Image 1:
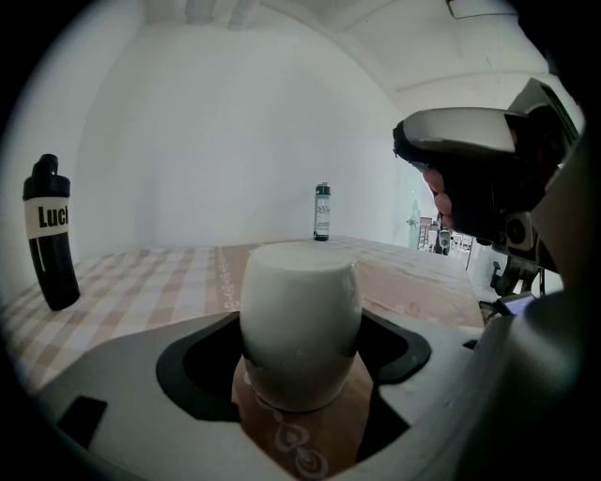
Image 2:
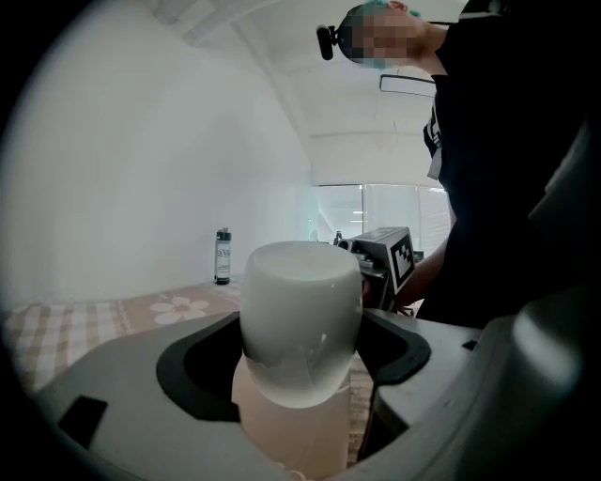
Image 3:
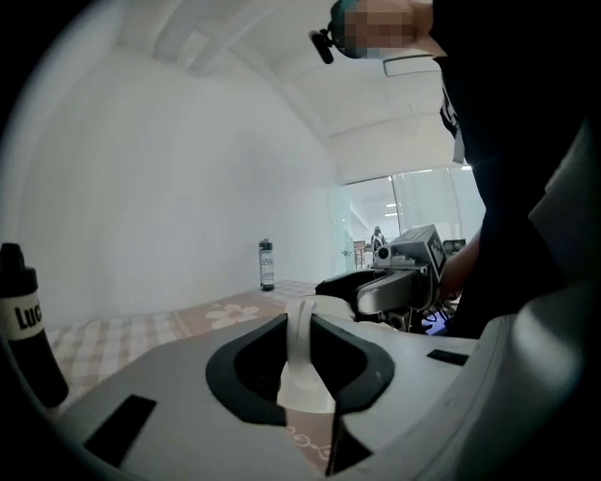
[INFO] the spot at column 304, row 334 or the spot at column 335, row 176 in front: spot at column 304, row 334
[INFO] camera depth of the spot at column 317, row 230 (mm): 1282
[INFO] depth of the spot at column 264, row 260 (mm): 672
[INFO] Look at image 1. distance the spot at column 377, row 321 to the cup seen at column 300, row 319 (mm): 48
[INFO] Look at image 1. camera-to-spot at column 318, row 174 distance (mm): 639
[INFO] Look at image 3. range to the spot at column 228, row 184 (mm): 591
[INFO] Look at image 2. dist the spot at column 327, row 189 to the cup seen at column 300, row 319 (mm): 2680
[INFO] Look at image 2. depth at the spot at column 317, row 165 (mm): 2277
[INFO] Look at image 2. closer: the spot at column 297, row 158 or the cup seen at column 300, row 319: cup seen at column 300, row 319
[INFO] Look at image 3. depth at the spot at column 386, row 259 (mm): 197
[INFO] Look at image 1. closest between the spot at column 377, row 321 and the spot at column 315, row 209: spot at column 377, row 321
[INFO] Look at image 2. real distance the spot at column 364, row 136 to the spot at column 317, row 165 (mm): 997
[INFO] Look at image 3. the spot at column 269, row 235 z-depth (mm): 799
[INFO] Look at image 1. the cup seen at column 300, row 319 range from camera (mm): 66
